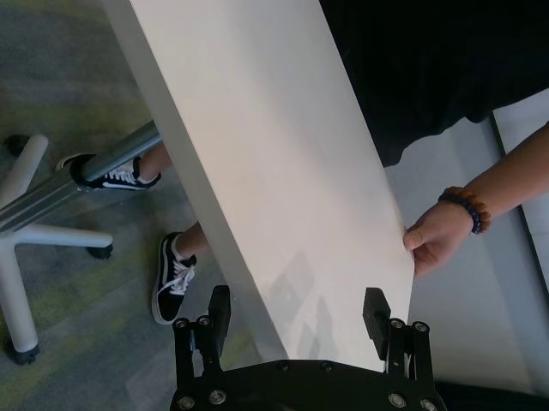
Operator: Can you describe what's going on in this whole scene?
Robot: A black two-jawed gripper is at the end of a long white board or tabletop, with its jaws on either side. A person in dark clothing, sneakers and beaded bracelets has a hand on the board's edge. Below is a patterned grey-green carpet, with a white wheeled base and a grey pole on the left.
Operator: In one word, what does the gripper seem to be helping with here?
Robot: Carrying
Operator: What is the Euclidean distance between the surface at <385, 181> and the tabletop near <274, 171>?
Robot: 12.6 inches.
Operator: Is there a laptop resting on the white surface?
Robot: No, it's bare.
